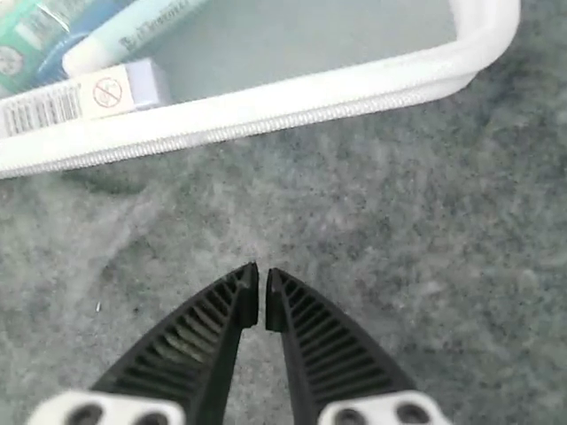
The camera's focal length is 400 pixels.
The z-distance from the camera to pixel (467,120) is 7.0 inches.
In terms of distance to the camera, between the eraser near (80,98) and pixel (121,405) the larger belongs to the eraser near (80,98).
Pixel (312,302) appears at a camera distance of 4.7 inches.
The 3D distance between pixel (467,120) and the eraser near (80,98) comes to 6.5 inches.
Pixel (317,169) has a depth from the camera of 7.2 inches.
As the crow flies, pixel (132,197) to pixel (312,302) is 4.6 inches.
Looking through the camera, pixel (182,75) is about 7.1 inches away.
